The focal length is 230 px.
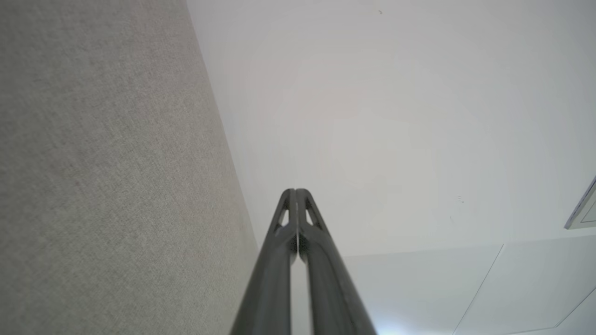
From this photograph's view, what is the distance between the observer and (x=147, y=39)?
22.2cm

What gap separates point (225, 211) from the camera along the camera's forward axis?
359 mm

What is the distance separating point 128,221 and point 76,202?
4.4 cm

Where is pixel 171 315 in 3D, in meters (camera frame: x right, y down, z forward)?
(-0.119, 0.151, 0.216)

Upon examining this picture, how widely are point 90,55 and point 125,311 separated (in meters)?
0.192

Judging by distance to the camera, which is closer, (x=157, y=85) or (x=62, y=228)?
(x=62, y=228)

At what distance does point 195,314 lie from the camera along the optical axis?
252 mm

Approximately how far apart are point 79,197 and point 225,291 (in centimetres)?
24.9

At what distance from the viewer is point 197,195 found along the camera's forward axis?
0.922 feet

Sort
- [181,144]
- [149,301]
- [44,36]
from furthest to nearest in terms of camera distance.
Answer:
1. [181,144]
2. [149,301]
3. [44,36]

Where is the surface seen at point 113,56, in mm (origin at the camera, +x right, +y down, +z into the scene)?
(-145, -82, 180)

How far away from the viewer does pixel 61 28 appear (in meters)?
0.140

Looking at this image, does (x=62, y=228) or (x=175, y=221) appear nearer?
(x=62, y=228)

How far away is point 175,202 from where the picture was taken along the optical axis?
237 mm

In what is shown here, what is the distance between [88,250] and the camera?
5.77 inches

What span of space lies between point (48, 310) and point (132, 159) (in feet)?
0.359

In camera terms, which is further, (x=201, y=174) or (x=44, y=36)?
(x=201, y=174)

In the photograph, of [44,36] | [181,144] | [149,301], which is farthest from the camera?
[181,144]

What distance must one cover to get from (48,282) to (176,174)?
133 millimetres

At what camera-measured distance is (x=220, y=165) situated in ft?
1.187

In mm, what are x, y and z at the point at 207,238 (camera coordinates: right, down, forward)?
(-112, 102, 293)

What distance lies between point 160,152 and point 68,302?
0.429 ft

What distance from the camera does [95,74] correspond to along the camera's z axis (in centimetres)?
16.2
